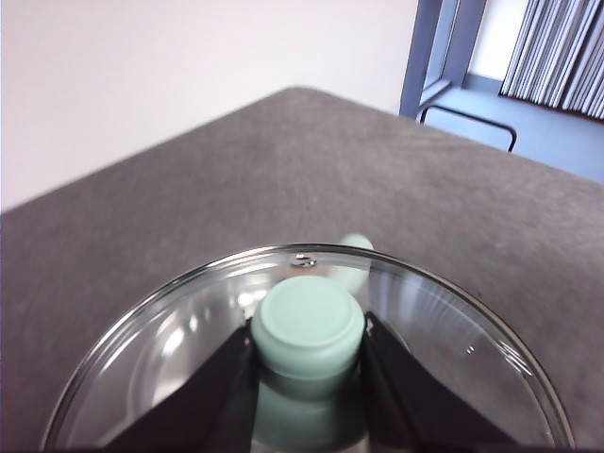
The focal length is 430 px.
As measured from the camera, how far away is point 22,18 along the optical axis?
0.47 meters

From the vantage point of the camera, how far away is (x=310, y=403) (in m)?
0.11

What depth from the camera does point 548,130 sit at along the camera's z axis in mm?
2843

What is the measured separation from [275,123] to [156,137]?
21.2cm

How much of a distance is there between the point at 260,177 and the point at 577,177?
1.703 ft

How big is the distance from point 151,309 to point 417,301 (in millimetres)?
104

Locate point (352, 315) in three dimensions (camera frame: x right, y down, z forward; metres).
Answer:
(0.011, 0.022, 0.106)

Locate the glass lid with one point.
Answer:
(443, 348)

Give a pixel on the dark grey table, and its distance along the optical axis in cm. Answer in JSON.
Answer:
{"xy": [283, 171], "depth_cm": 66.0}

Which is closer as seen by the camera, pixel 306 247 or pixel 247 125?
pixel 306 247

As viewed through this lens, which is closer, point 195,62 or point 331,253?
point 331,253

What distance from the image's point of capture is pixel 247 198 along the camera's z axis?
59.8 centimetres

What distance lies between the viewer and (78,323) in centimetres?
41.7

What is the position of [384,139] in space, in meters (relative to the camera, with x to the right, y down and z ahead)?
(0.135, -0.157, 0.767)

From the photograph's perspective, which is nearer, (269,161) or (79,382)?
(79,382)

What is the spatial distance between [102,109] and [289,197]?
285mm

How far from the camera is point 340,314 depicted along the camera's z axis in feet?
0.35

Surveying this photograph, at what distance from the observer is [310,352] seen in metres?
0.10

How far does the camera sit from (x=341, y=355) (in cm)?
10.0
